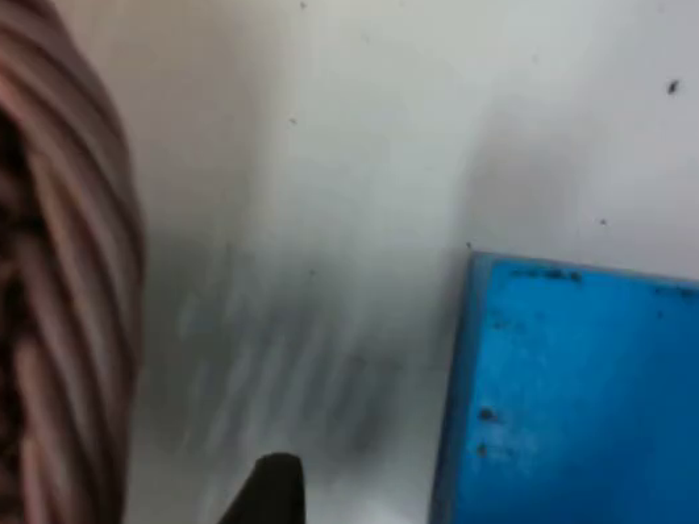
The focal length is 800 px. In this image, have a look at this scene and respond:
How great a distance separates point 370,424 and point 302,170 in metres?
0.04

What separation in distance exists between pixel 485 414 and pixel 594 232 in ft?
0.19

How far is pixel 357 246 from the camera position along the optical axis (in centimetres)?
13.3

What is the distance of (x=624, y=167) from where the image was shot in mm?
128

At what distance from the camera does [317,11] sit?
0.436 feet

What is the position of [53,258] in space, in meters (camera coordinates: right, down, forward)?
(-0.026, 0.000, 0.070)

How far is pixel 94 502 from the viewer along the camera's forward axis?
3.00 inches

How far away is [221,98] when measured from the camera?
0.443 feet

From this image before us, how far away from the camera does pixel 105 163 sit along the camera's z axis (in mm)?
74

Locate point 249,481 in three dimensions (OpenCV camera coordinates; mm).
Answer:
(-13, 29, 105)

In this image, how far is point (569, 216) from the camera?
0.423ft

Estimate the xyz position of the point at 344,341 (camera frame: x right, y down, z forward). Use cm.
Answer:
(-0.1, 1.3, 13.3)

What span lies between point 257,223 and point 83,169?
63 mm

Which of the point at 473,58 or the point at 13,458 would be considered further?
the point at 473,58

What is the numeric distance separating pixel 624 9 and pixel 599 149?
0.02m

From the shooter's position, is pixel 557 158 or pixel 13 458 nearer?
pixel 13 458

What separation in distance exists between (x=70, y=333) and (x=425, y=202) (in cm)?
7.2

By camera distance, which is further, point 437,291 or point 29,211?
point 437,291

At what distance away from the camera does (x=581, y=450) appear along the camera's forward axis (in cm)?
7.9

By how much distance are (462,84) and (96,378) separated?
0.08m

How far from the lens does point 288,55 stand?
0.13 metres
